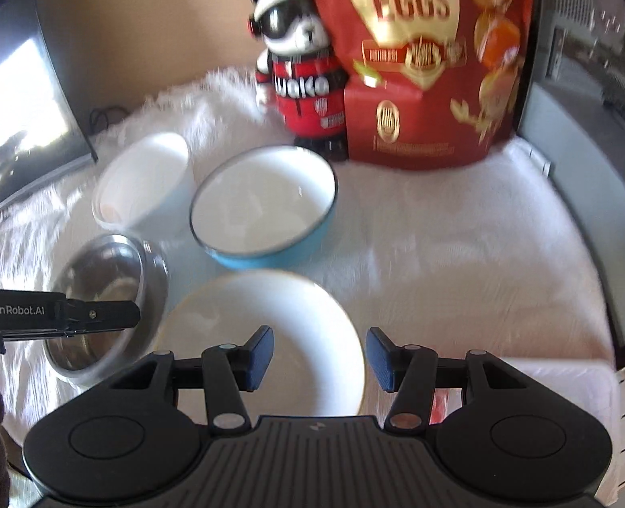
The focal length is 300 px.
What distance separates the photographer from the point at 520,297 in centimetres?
23.6

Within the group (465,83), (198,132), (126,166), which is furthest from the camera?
(198,132)

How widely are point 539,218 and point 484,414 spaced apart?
1.058 ft

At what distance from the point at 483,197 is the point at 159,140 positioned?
418mm

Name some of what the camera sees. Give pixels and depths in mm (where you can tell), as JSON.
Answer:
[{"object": "dark screen", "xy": [29, 124]}, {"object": "clear plastic container", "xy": [556, 377]}, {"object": "blue bowl", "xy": [262, 204], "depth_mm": 324}, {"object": "steel bowl", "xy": [101, 280], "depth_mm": 308}, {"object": "plain white bowl", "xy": [141, 184], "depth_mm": 370}]

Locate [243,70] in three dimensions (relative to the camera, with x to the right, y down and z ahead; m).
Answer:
(-0.102, -0.271, 0.377)

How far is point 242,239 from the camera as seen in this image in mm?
318

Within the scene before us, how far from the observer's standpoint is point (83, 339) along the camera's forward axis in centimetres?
27.6

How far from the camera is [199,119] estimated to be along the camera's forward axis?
1.320 ft

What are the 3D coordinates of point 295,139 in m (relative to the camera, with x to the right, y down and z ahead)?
(-0.023, -0.158, 0.397)

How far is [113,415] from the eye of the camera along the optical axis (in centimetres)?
4.9

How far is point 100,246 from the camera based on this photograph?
0.293m

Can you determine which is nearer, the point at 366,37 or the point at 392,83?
the point at 366,37

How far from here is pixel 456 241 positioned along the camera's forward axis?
0.287m

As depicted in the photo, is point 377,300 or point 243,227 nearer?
point 377,300

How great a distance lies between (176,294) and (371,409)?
22.8cm

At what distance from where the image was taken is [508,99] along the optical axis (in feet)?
0.961

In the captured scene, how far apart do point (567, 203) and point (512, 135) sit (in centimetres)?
14.8
